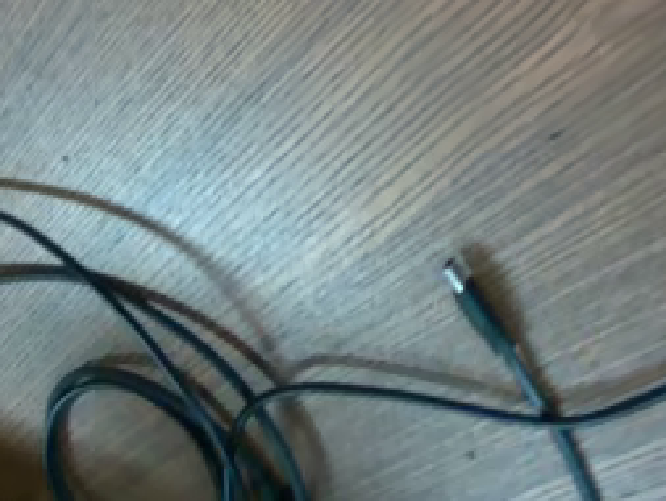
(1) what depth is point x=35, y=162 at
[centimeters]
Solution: Around 27.7 cm
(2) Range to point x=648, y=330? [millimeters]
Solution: Around 219 mm
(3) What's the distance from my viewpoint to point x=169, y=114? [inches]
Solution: Around 9.9 in
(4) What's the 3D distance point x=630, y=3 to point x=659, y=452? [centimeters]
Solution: Around 11.4 cm
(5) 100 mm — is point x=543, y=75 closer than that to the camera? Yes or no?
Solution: No
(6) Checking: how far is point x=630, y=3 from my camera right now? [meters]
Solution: Around 0.195 m
